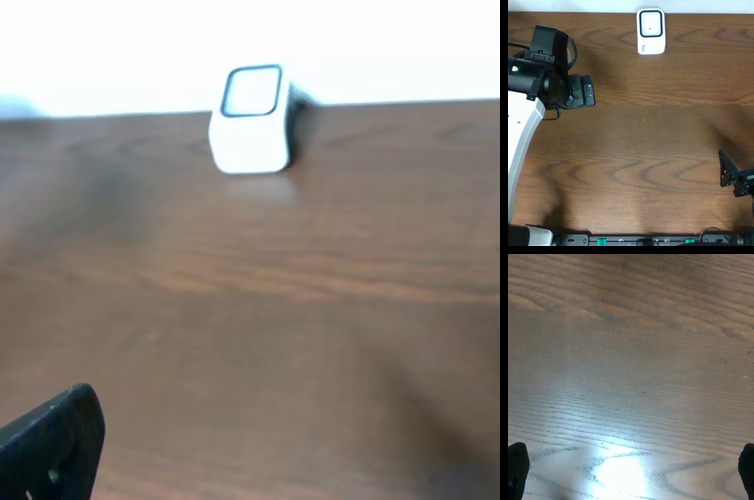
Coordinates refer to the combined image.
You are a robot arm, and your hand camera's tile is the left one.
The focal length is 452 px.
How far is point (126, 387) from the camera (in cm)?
35.6
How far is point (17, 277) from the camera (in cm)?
47.4
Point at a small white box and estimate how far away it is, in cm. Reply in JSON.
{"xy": [251, 118], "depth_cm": 51.3}
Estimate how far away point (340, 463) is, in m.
0.291
